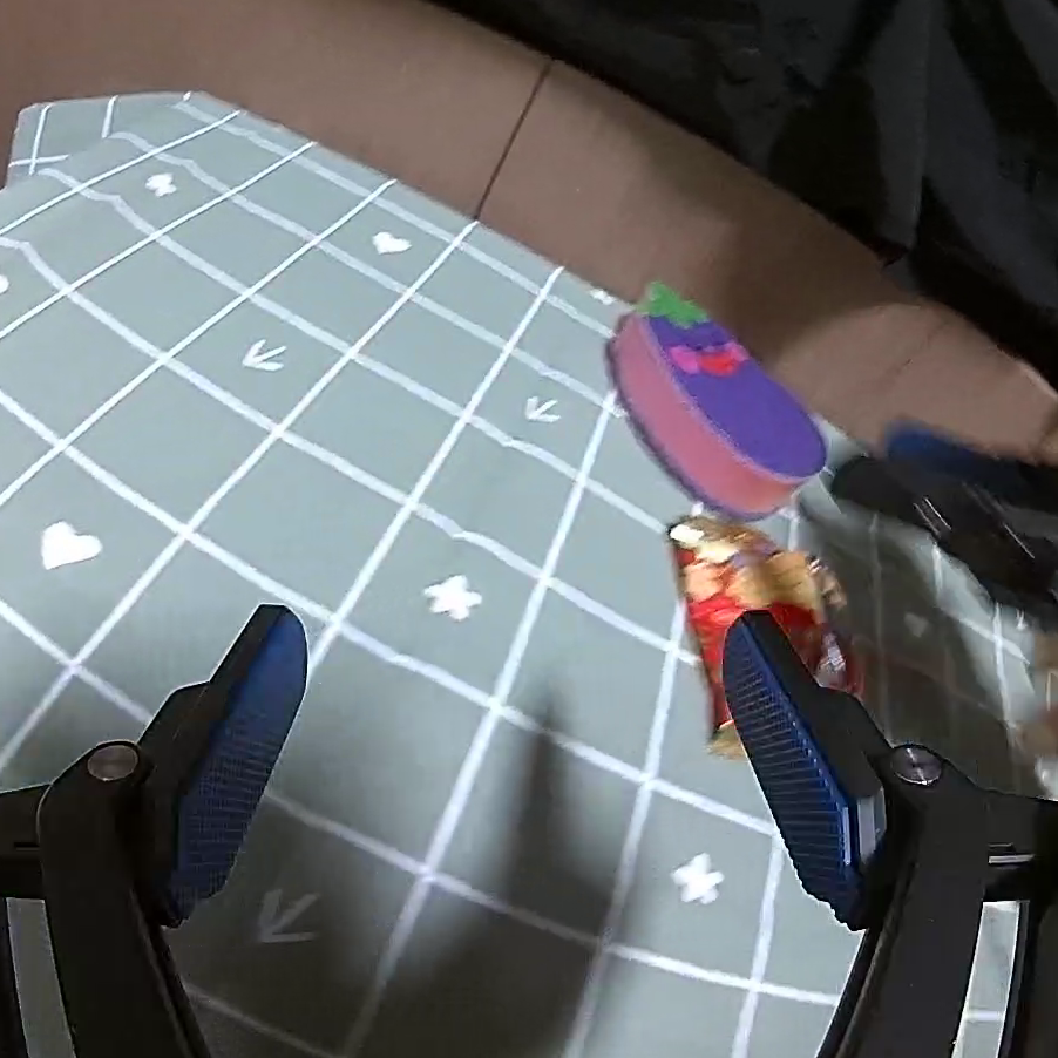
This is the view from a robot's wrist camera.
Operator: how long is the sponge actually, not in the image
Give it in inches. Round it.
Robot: 4 inches
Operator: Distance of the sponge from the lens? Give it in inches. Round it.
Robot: 10 inches
